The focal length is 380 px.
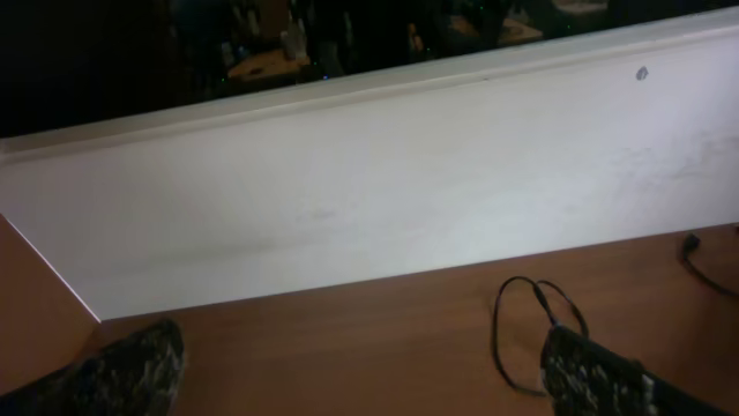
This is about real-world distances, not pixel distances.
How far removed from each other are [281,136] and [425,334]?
402 millimetres

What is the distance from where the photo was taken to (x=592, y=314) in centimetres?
61.5

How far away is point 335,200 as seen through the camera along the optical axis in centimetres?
65.1

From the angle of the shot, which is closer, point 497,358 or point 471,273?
point 497,358

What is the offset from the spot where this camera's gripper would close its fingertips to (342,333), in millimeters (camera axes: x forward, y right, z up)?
(564, -49, -185)

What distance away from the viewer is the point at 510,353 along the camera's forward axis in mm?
580

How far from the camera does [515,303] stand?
659mm

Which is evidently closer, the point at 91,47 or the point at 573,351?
the point at 573,351

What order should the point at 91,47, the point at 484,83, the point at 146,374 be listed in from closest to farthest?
the point at 146,374, the point at 484,83, the point at 91,47

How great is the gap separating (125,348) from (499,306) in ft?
2.169

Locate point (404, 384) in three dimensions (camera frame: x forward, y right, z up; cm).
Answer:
(56.4, 5.2, -26.4)

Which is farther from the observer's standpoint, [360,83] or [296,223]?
[296,223]

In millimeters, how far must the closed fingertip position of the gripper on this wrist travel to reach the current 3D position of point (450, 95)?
526

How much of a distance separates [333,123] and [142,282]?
0.496m

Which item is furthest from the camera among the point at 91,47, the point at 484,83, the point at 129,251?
the point at 129,251

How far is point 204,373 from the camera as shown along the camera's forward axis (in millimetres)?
630

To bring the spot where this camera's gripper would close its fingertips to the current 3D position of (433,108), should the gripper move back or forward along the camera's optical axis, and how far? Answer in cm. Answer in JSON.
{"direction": "forward", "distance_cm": 47.8}

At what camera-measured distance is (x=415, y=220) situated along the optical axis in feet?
2.251

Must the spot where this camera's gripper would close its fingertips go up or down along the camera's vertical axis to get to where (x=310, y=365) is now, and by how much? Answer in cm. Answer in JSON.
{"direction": "down", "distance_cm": 22.4}

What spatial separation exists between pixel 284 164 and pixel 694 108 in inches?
26.40

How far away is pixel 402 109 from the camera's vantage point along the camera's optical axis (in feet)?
1.875

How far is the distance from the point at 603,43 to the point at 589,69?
1.73 inches

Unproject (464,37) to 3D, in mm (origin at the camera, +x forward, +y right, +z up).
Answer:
(592, 150, 272)

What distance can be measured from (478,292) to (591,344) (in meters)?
0.641

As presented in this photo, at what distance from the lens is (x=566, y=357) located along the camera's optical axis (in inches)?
3.40

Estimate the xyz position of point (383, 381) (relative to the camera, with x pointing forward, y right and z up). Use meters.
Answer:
(0.572, 0.021, -0.265)

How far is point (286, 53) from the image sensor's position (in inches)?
24.51
